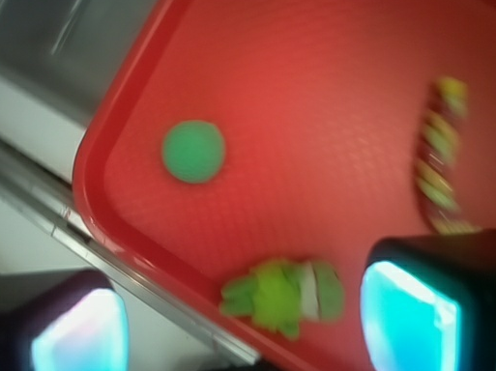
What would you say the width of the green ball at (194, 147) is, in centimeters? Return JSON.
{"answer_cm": 3.9}

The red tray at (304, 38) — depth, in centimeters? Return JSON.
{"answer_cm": 22.1}

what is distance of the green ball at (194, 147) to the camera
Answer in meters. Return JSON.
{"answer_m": 0.197}

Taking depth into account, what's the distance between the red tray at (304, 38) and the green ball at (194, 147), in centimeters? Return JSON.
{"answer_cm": 10.9}

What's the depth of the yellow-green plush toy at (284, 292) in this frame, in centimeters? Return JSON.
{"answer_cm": 18.6}

